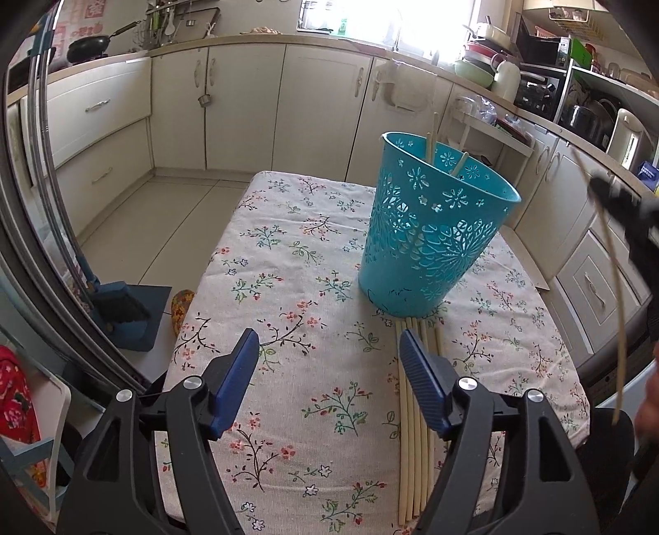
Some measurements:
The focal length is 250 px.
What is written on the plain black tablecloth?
The tablecloth isn't plain black; it is a light cloth with a floral pattern, and no writing is visible on it.

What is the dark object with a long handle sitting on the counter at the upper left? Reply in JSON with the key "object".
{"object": "frying pan"}

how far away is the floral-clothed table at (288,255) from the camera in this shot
roughly 29.2 cm

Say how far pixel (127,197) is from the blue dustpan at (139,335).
roughly 93.9 cm

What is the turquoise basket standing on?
The table with the floral cloth

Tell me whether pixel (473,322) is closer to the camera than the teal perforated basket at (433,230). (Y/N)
N

